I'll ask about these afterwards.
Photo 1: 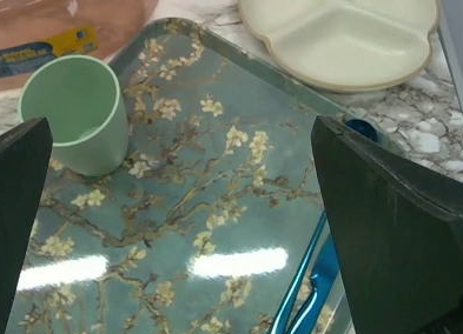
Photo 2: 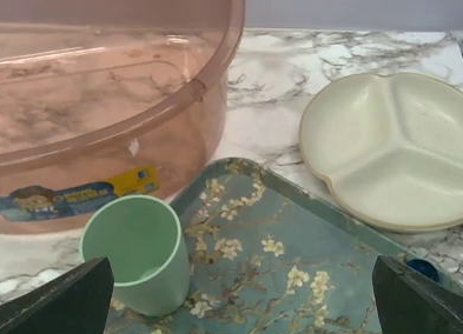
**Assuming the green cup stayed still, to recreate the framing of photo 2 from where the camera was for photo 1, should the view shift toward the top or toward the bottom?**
Toward the top

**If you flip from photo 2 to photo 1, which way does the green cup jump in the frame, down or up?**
Up

